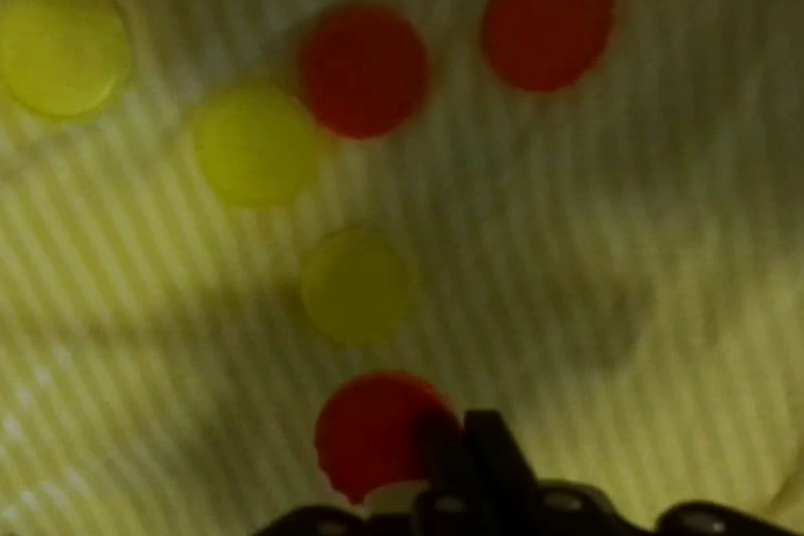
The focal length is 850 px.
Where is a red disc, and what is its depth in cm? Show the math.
Pixel: (366, 58)
Edges: (364, 5), (364, 138)
Size in the image = 138 - 5 = 133 px
Physical size ≈ 3.1 cm
Distance = focal length * physical size / size in the image = 850 * 3.1 / 133 = 19.8 cm
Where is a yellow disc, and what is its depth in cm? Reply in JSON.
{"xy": [61, 41], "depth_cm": 19.4}
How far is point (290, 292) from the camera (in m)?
0.239
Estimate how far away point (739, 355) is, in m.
0.251
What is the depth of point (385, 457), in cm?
17.0
